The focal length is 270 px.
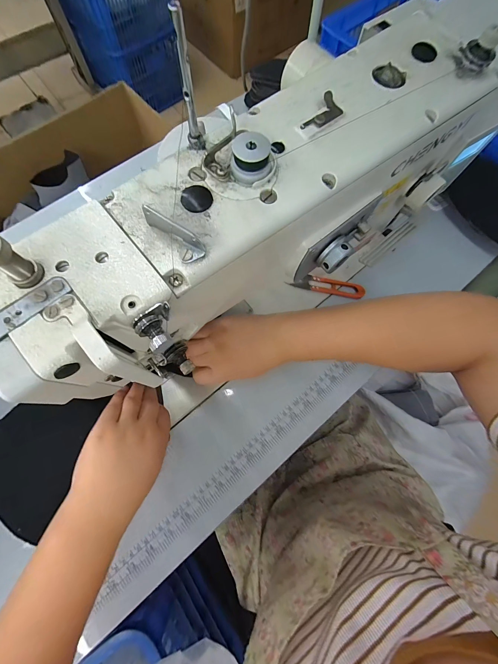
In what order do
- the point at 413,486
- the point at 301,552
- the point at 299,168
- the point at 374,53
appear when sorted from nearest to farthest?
the point at 299,168
the point at 374,53
the point at 301,552
the point at 413,486

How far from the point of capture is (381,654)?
19.1 cm

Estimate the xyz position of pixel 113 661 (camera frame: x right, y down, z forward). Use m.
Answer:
(-0.209, 0.507, 0.420)

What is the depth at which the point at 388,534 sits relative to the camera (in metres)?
0.248

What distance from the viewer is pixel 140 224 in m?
0.176

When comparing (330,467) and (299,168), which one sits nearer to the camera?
(299,168)

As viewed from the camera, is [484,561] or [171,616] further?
[171,616]

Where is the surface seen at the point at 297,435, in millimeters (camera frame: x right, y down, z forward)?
(64, 137, 359)

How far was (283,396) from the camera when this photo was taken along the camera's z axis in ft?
1.224

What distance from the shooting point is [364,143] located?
204mm

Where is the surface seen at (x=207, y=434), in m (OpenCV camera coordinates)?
(-0.054, 0.133, 0.356)

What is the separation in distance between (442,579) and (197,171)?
1.131 feet

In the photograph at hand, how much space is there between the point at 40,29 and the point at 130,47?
1.382ft

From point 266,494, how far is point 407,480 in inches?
9.51

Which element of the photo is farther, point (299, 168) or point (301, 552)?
point (301, 552)

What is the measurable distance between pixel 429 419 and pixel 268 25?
2.085 m

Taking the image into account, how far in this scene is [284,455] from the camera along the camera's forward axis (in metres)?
0.352

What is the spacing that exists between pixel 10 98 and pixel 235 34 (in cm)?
117.4

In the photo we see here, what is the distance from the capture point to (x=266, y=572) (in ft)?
1.339

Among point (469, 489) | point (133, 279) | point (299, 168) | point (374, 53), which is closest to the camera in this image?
point (133, 279)

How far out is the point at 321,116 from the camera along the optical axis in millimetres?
203

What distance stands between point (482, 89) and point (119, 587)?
610 mm

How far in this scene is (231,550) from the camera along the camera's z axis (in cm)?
46.4
